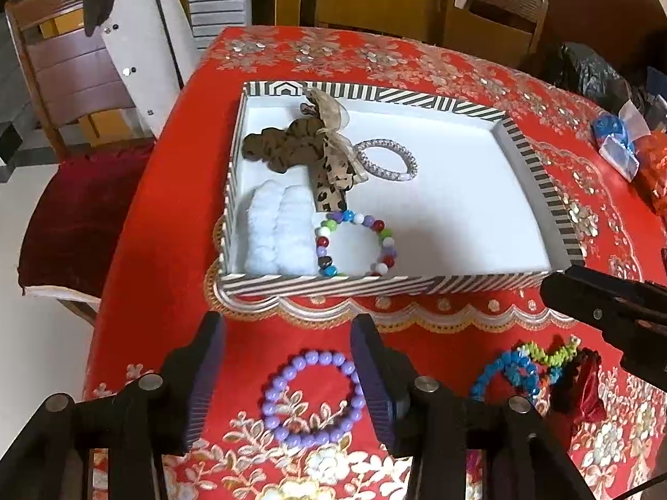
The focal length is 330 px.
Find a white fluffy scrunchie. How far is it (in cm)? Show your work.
Position in the image: (279, 215)
Edges: (248, 227), (312, 228)
Apparent size = √((312 - 248)² + (228 - 227)²) = 64 px
Real size ≈ 4.4 cm
Depth = focal length × real size / apparent size = 330 × 4.4 / 64 = 22.7 cm
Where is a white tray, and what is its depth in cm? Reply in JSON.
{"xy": [480, 219], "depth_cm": 27.7}
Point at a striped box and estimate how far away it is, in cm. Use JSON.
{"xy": [551, 215], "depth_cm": 26.4}
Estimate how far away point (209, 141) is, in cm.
32.1
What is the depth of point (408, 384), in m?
0.078
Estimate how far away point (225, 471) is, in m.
0.171
